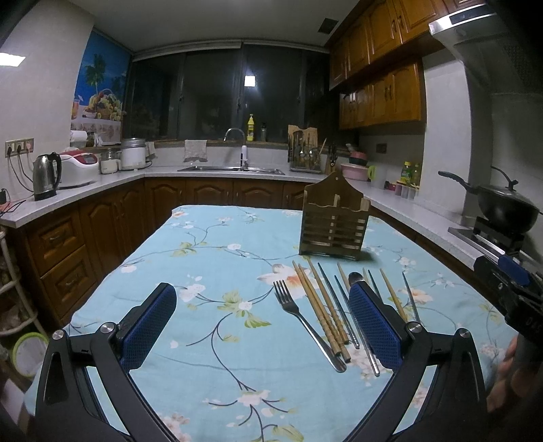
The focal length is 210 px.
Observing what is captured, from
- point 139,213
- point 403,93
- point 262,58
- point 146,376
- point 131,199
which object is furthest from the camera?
point 262,58

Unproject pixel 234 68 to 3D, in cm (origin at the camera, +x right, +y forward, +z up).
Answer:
(-28.5, 178.3, 164.8)

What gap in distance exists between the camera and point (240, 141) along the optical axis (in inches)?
73.46

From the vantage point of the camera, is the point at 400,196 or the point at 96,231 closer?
the point at 96,231

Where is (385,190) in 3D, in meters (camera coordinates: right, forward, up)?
(0.878, 1.287, 0.231)

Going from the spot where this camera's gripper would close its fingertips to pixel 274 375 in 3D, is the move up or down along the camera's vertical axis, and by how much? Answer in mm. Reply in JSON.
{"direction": "down", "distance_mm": 128}

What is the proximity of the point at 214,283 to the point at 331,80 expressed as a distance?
2221 millimetres

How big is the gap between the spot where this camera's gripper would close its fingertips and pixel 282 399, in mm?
142

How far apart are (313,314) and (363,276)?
0.164 m

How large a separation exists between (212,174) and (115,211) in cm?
71.7

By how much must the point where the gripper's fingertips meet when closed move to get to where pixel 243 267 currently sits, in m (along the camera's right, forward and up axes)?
(-0.033, 0.262, -0.049)

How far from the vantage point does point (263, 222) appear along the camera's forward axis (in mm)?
639

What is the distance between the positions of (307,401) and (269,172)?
1.648 meters

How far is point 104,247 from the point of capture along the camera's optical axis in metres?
0.979

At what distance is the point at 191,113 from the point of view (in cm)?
192.5

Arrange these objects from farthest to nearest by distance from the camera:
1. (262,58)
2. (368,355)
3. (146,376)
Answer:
(262,58)
(368,355)
(146,376)

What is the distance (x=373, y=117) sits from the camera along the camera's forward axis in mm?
1255

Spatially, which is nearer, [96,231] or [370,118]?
[96,231]

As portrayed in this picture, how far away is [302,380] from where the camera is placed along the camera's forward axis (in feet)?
0.573

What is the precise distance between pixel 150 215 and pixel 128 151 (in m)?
0.658

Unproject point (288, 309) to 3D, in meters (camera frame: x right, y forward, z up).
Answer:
(0.040, 0.287, -0.126)

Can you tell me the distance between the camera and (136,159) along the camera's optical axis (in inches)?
63.18

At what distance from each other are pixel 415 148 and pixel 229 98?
1797 mm

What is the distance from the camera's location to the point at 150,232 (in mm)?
1557

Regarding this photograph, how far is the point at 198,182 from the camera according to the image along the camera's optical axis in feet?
4.751

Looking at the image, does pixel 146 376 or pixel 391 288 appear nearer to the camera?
pixel 146 376

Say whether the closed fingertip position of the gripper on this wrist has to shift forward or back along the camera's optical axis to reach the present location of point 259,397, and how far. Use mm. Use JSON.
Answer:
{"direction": "forward", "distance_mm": 23}
